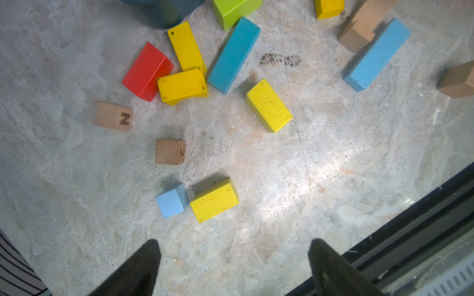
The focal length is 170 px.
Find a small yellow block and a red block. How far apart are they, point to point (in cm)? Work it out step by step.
Small yellow block: at (181, 85), depth ~ 20.5 cm
Red block: at (152, 66), depth ~ 20.3 cm
Difference in the image plane ~ 4.2 cm
Depth difference = 20.5 - 20.3 = 0.2 cm
Total distance = sqrt(difference in the image plane**2 + depth difference**2) = sqrt(4.2**2 + 0.2**2) = 4.2 cm
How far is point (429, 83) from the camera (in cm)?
22.7
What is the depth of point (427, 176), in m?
0.238
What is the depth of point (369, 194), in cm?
24.0
